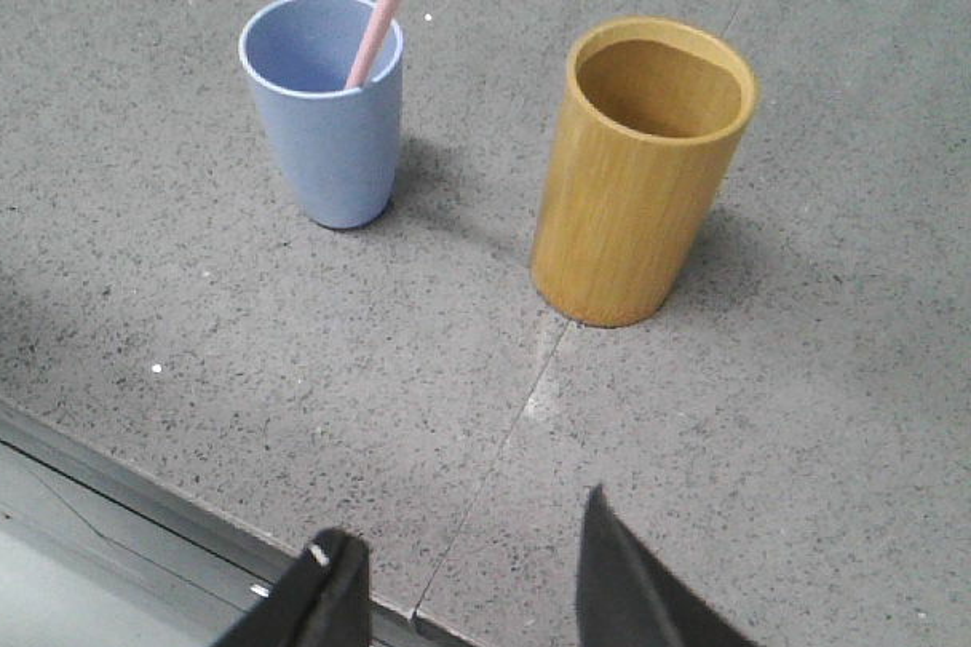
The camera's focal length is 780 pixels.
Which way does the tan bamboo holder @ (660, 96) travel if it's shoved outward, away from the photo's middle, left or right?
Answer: Right.
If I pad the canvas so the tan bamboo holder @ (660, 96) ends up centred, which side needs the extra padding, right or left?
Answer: Right.
